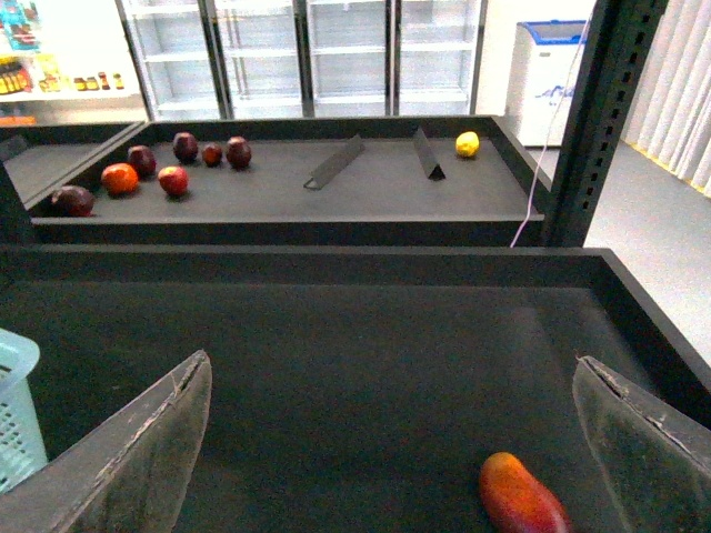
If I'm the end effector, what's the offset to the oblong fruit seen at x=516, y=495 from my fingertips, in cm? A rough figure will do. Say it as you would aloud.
fifteen centimetres right, then thirty-four centimetres down, then nineteen centimetres forward

